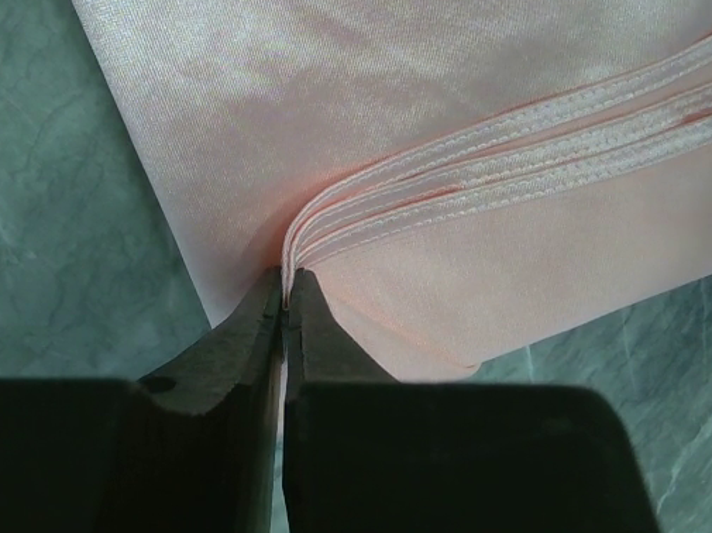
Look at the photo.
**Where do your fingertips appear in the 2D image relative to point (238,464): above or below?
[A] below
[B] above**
[B] above

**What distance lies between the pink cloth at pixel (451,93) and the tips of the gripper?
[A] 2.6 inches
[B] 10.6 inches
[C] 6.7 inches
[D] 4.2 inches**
[A] 2.6 inches

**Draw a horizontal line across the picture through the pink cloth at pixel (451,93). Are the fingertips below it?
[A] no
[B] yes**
[B] yes

